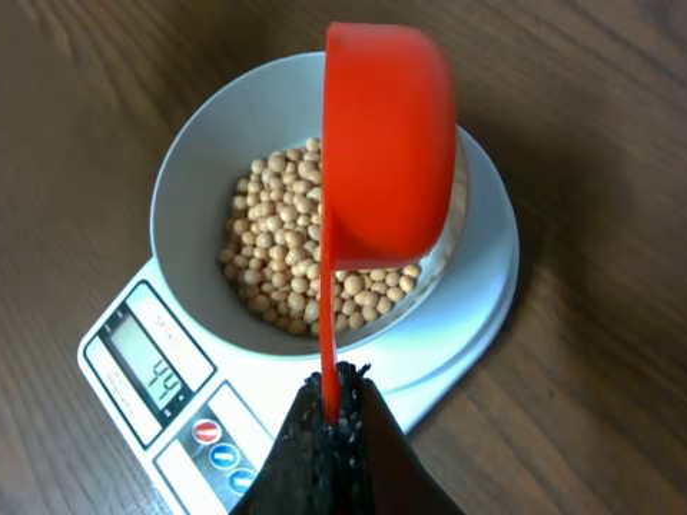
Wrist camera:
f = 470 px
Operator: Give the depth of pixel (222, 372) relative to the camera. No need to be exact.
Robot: 22 centimetres
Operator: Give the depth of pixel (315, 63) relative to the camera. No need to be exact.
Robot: 18 centimetres
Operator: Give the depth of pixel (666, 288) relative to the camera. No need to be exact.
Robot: 21 centimetres
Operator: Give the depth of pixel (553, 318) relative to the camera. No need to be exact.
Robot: 22 centimetres
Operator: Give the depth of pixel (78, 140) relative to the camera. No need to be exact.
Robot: 31 centimetres
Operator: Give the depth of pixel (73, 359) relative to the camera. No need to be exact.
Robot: 26 centimetres
